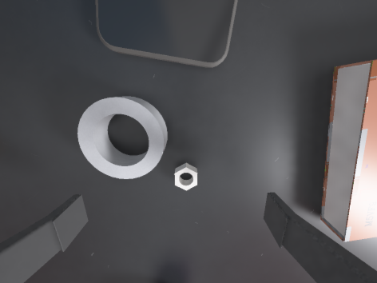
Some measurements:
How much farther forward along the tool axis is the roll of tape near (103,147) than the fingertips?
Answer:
1.8cm
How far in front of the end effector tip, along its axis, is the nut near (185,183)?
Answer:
2.6cm
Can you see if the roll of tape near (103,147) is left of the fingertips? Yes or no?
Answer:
yes
